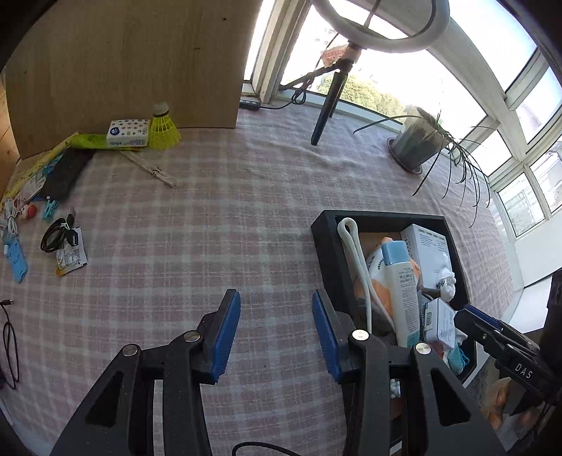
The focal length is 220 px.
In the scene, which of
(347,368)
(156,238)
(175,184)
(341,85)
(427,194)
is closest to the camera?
(347,368)

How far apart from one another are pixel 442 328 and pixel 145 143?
494mm

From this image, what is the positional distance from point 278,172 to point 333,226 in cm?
13.0

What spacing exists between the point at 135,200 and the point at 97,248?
0.08 meters

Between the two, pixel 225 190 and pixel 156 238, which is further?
pixel 225 190

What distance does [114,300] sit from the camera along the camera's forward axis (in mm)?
184

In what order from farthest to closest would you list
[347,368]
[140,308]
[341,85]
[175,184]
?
1. [341,85]
2. [175,184]
3. [140,308]
4. [347,368]

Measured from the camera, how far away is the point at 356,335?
7.7 centimetres

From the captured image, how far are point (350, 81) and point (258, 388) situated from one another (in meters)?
0.63

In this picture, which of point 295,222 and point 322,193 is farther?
point 322,193

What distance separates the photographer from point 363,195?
35.3cm

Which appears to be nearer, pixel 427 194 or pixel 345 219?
pixel 345 219

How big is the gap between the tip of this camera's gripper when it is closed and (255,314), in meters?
0.11

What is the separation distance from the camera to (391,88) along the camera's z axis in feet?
1.40

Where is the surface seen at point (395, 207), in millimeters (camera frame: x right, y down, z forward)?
(227, -58, 371)

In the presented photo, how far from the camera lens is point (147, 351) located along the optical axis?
0.225 ft

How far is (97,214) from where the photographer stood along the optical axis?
0.21 metres

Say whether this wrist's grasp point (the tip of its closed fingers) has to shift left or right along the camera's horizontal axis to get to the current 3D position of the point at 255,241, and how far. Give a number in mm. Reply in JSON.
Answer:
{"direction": "left", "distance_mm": 27}

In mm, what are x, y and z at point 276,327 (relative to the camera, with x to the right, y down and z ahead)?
(-2, 100, 226)

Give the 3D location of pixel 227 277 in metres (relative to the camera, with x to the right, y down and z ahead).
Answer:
(-0.056, 0.045, 0.234)

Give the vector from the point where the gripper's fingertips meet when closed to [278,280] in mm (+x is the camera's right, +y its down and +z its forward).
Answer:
(1, 16, 119)

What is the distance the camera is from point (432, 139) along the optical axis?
0.34m

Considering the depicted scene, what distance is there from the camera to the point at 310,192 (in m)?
0.32

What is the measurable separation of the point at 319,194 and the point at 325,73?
242 millimetres

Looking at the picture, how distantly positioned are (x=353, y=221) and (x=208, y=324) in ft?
0.66

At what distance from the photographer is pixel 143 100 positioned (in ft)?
0.79

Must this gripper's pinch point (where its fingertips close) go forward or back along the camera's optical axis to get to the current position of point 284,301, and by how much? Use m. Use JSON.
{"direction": "forward", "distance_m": 0.110}
